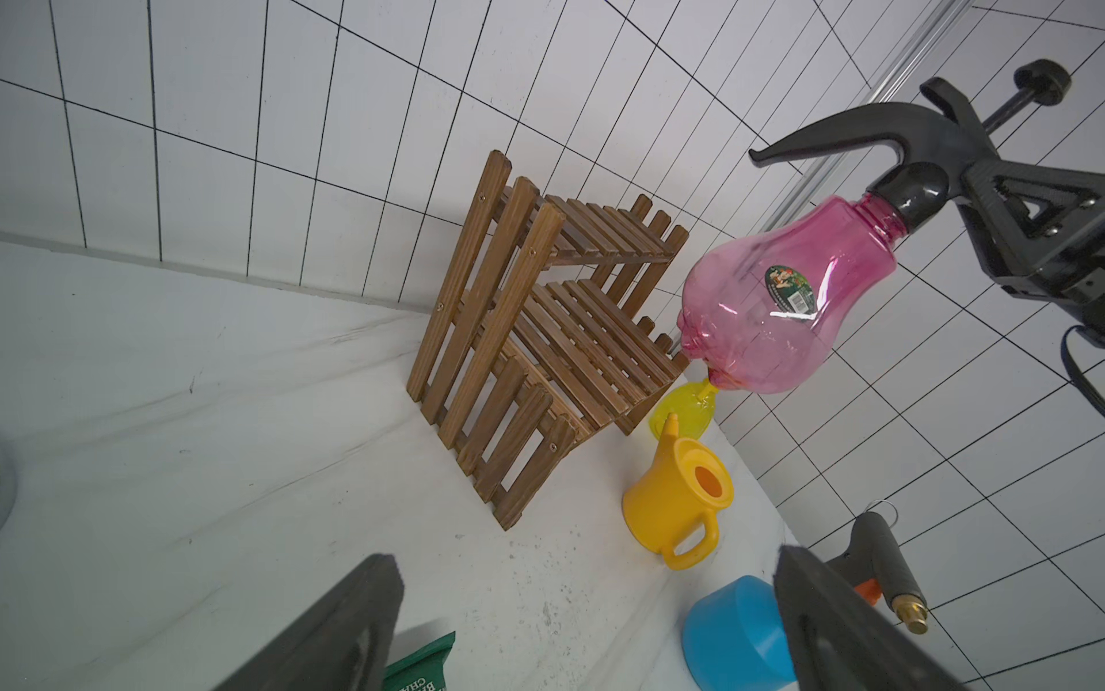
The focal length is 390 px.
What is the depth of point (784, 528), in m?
0.70
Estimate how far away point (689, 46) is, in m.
0.53
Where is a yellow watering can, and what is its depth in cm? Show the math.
Location: (681, 495)
Opposite edges: (652, 551), (709, 449)
Size in pixels = √((709 - 652)² + (551 - 449)²) = 117 px
Physical size ≈ 14.1 cm
Depth = focal length · physical size / size in pixels = 390 · 14.1 / 117 = 47.0 cm
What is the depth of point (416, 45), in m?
0.40
